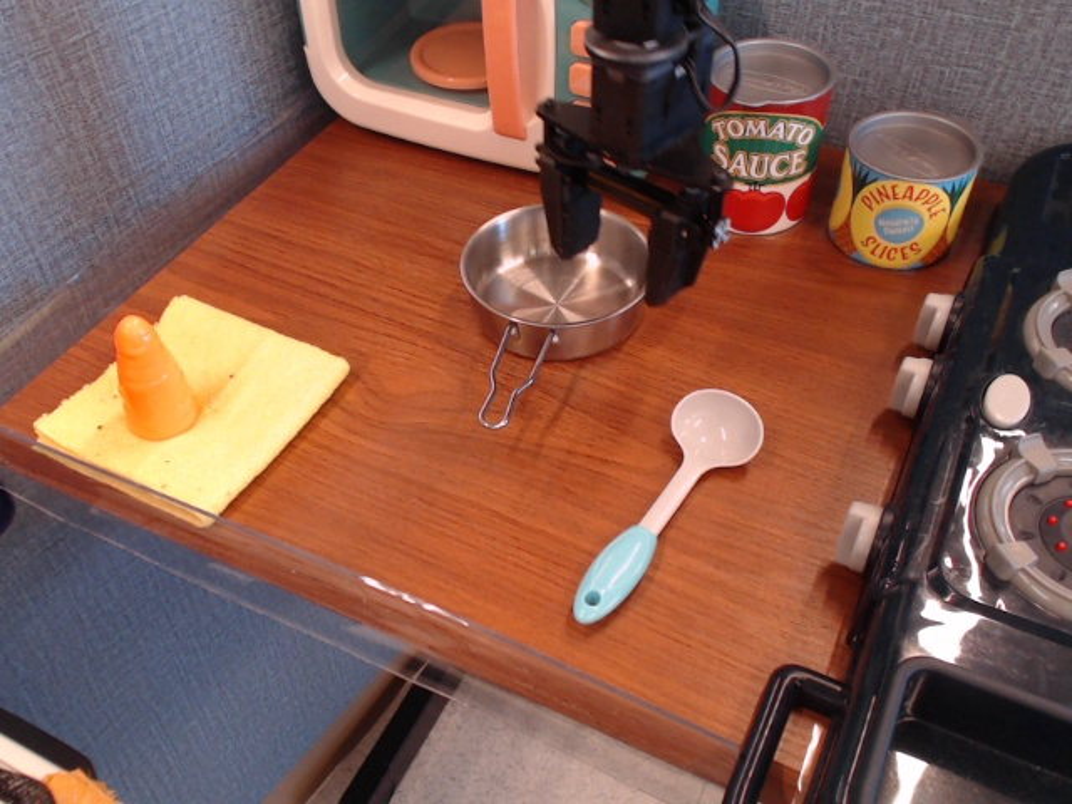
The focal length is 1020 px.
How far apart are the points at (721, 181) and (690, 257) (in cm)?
5.1
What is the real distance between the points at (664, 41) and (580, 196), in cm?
9.7
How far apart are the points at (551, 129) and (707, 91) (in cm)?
7.1
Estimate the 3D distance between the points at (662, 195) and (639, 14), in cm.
7.7
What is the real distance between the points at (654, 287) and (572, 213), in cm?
5.6
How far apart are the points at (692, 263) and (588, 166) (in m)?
0.06
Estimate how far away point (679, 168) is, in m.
0.41
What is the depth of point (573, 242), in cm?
47.5
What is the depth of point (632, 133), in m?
0.41
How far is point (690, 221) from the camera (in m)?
0.41
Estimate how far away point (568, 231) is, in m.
0.47
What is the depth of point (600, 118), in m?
0.41
